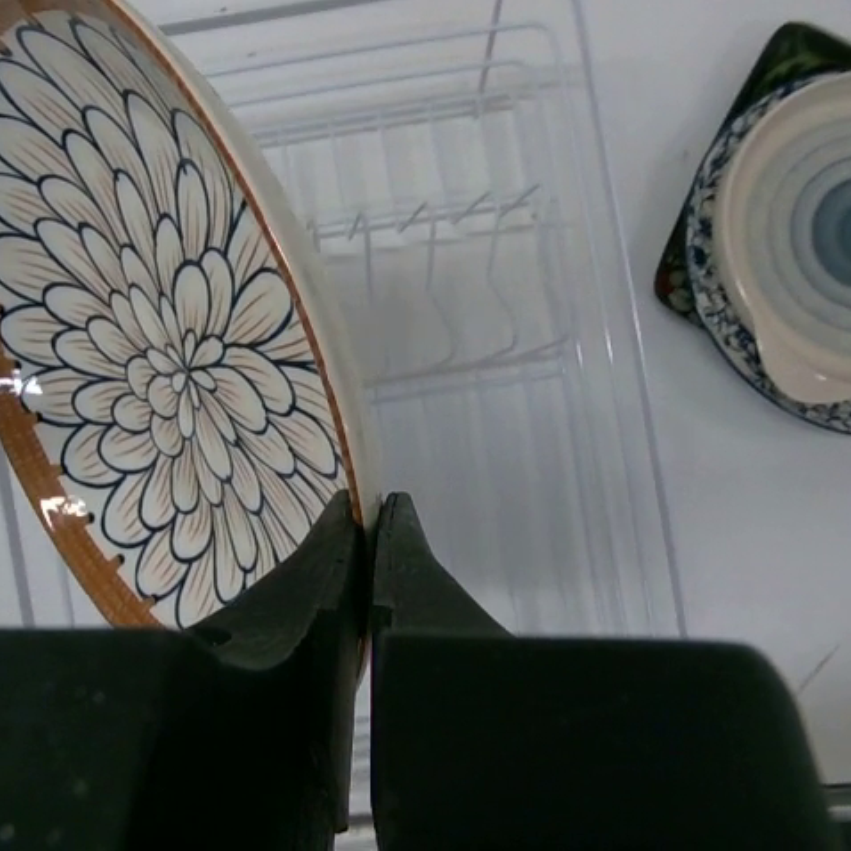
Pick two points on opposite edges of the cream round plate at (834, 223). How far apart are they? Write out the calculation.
Physical size ≈ 18.9 cm
Edges: (834, 77), (834, 401)
Size in the image = 401 - 77 = 324 px
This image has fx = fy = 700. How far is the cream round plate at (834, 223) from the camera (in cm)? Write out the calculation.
Depth = focal length * physical size / size in the image = 700 * 18.9 / 324 = 40.8 cm
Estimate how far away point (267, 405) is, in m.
0.189
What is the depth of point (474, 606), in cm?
8.5
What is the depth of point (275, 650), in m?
0.068
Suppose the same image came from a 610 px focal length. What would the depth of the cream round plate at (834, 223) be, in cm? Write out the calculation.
Depth = focal length * physical size / size in the image = 610 * 18.9 / 324 = 35.6 cm
